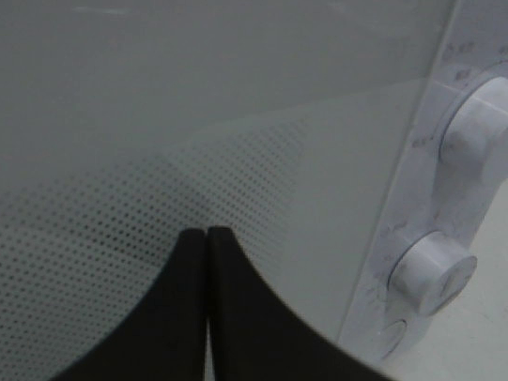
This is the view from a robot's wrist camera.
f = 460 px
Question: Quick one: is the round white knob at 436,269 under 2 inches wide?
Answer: Yes

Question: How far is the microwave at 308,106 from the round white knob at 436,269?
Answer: Around 4.5 inches.

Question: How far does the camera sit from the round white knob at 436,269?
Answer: I'd estimate 7.7 inches.

